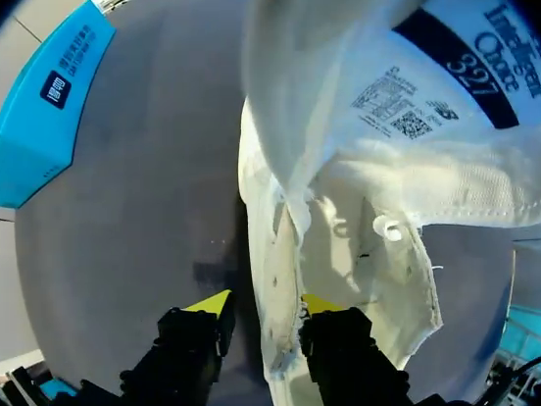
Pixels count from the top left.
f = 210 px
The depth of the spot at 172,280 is 162 millimetres.
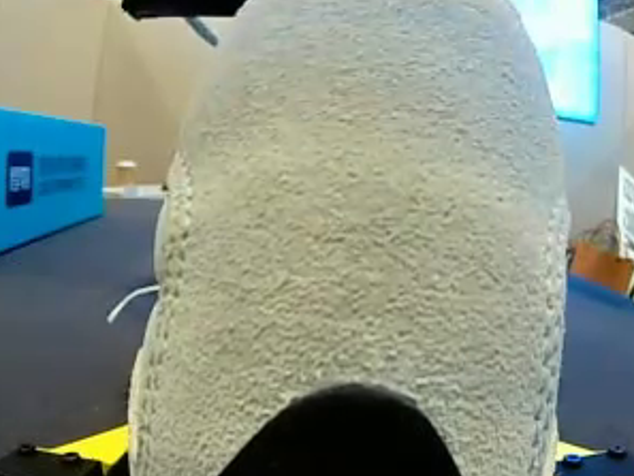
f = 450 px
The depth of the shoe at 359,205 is 60 millimetres.
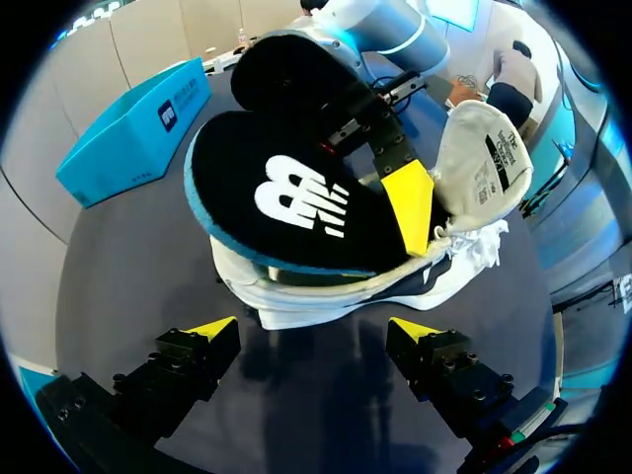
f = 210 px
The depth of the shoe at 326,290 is 113 millimetres.
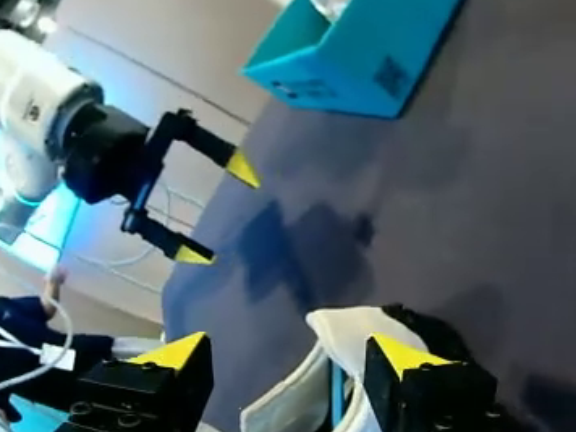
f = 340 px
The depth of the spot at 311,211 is 488 millimetres.
